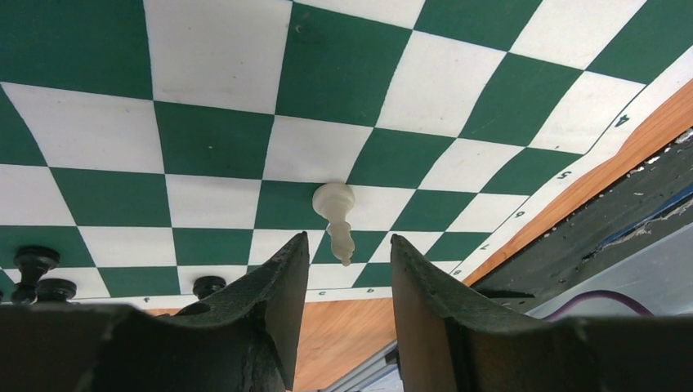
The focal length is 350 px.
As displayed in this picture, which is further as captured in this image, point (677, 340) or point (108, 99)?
point (108, 99)

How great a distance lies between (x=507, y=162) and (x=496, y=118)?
0.113ft

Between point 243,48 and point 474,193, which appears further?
point 474,193

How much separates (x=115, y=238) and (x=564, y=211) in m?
0.254

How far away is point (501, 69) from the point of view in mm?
126

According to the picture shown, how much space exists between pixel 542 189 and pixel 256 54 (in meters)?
0.165

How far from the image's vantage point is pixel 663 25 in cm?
12.3

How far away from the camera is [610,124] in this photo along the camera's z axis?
159 mm

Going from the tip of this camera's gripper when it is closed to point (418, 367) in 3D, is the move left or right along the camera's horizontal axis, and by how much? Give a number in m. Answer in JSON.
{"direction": "right", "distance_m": 0.017}

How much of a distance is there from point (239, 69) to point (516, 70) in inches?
3.79

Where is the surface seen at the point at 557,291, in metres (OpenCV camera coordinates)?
(0.201, 0.090, 0.345)

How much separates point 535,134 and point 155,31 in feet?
0.487

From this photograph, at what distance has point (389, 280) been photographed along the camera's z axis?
0.256 metres

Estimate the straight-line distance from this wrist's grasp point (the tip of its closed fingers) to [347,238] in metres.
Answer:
0.005

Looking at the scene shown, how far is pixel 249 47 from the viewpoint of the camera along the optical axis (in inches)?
4.06

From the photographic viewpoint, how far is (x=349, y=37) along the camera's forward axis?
10.6cm

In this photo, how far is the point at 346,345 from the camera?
0.382 metres

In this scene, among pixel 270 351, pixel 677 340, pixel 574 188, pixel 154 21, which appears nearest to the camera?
pixel 677 340

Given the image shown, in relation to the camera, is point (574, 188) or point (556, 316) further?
point (556, 316)

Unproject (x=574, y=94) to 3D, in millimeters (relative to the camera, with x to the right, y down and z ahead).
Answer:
(89, -43, 141)

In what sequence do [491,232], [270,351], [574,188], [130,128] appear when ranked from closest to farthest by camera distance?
[270,351] → [130,128] → [574,188] → [491,232]

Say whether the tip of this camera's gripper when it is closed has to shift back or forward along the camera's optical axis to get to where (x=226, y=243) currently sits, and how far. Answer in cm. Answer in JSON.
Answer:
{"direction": "forward", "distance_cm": 3.2}

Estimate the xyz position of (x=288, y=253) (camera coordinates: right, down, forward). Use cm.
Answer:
(-2.1, 1.7, 11.4)

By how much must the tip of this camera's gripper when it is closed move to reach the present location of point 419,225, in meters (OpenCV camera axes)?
(0.040, -0.002, 0.053)

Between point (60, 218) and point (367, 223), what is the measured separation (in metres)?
0.137

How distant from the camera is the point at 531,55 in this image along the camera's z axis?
0.405ft

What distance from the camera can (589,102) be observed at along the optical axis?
14.6 cm
